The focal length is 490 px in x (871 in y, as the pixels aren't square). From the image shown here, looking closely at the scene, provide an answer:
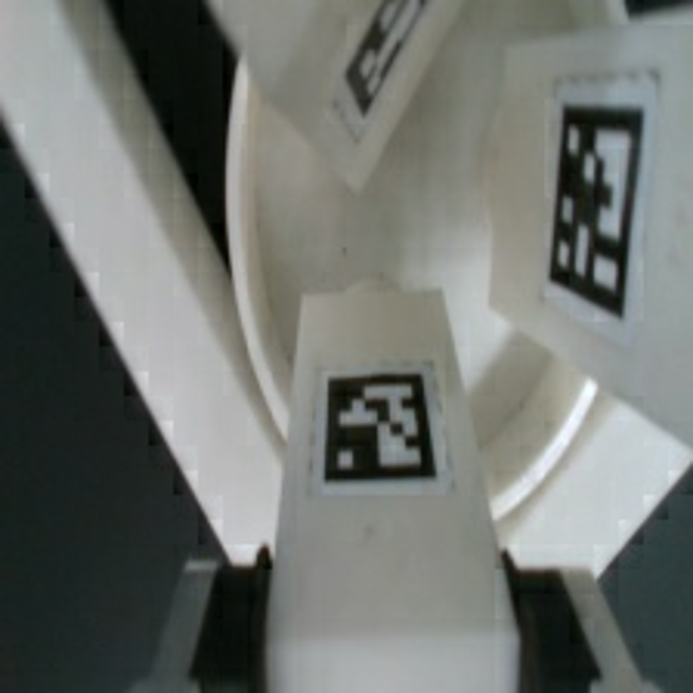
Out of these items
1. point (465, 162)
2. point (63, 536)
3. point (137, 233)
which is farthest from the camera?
point (63, 536)

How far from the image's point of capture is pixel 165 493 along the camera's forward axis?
158 millimetres

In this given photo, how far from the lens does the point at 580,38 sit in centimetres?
9.3

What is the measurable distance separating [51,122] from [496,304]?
0.11 metres

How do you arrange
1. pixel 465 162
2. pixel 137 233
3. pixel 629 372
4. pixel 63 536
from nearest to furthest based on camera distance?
pixel 629 372 → pixel 137 233 → pixel 465 162 → pixel 63 536

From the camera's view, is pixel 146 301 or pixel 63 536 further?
pixel 63 536

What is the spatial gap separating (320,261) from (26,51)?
0.252 feet

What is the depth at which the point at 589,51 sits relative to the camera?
9.0cm

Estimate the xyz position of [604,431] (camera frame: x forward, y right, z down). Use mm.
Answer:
(127, 66, 13)

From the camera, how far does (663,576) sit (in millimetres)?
165

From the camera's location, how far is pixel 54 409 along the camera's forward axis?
15.5 centimetres

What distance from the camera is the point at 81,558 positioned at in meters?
0.16

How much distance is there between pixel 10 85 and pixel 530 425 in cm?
14.0

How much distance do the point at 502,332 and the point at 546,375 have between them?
0.54 inches

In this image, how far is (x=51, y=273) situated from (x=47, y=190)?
1.49 inches

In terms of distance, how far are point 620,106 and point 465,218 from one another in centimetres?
6.0

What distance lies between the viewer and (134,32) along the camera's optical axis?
14.2 cm

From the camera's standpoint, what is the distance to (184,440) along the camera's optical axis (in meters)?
0.13

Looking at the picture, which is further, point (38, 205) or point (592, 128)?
point (38, 205)

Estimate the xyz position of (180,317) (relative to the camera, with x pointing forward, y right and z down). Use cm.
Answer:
(12.3, -4.3, -0.3)

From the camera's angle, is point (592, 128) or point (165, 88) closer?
point (592, 128)

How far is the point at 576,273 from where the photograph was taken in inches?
3.65

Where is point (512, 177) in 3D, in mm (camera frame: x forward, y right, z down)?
(114, 37, -21)
